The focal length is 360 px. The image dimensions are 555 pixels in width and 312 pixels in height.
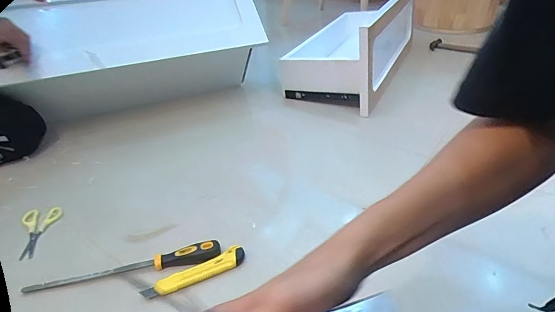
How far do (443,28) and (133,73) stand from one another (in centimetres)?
135.7

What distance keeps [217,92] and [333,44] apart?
53.5 centimetres

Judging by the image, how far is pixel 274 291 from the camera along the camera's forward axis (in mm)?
226

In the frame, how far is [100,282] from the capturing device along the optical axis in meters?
0.556

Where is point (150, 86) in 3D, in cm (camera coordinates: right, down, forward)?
(-36.1, -19.8, 102.1)

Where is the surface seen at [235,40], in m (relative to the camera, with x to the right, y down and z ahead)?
(-0.107, -0.295, 0.915)

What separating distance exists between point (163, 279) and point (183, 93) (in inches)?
27.92

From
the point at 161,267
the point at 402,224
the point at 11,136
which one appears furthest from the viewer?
the point at 11,136

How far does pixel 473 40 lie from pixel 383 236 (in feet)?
5.508

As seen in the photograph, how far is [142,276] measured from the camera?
569mm

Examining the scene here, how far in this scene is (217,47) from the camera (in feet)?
2.982

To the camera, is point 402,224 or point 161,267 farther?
point 161,267

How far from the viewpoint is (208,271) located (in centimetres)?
56.5

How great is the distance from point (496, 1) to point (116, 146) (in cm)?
166.0

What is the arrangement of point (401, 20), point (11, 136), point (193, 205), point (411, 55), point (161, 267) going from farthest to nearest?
1. point (411, 55)
2. point (401, 20)
3. point (11, 136)
4. point (193, 205)
5. point (161, 267)

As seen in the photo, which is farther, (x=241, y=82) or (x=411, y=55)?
(x=411, y=55)

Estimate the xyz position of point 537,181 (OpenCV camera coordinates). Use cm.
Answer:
(22.5, 2.2, 31.1)

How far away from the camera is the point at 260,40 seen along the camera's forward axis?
936 millimetres

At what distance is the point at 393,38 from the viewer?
1.455 meters

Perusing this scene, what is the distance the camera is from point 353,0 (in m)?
2.358

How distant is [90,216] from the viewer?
2.293 ft

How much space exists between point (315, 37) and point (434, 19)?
0.650 meters

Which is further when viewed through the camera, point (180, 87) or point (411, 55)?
point (411, 55)
